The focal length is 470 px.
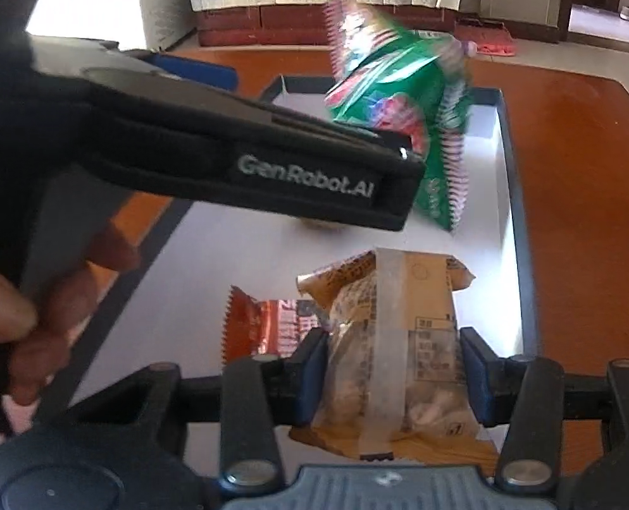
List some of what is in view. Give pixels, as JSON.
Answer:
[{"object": "yellow-and-clear snack packet", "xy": [402, 340]}, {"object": "red packet", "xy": [269, 328]}]

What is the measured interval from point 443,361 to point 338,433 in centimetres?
3.2

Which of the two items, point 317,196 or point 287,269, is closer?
point 317,196

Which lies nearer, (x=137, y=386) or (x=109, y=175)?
(x=137, y=386)

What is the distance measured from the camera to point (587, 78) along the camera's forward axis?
0.432 metres

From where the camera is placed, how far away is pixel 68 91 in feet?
0.319

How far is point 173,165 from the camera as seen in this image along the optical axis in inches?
4.51

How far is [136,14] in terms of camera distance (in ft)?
5.753

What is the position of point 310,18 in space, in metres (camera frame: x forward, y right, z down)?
(1.821, -0.046, -0.998)

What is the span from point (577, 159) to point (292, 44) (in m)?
1.850

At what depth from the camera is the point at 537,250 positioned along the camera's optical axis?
0.249 m

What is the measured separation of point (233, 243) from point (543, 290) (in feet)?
0.554

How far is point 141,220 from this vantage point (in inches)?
11.75

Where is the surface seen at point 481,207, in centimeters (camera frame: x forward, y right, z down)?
(26.8, 9.9, -2.8)

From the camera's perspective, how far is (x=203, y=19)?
1.932 meters

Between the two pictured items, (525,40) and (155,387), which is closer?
(155,387)

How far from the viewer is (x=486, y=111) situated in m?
0.309

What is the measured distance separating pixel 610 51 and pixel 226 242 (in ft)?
8.046
